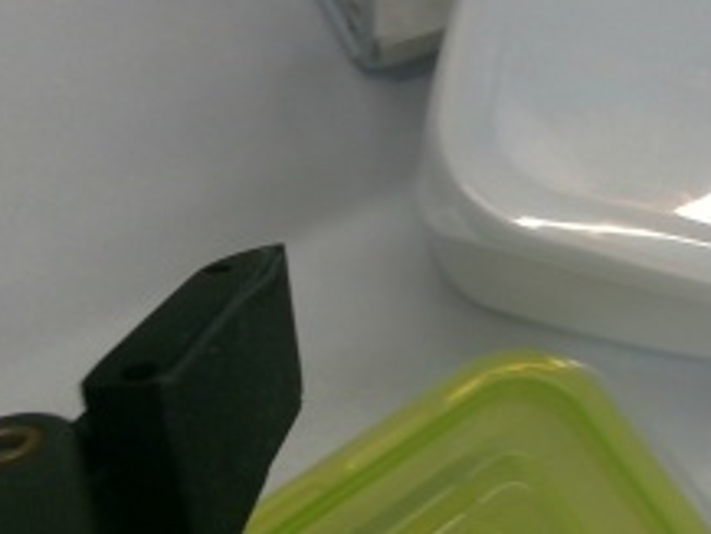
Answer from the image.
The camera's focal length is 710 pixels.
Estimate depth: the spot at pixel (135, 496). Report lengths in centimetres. I'd estimate 7.8cm.
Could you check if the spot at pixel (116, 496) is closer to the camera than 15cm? yes
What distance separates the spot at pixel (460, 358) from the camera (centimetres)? Its depth is about 20.4cm.
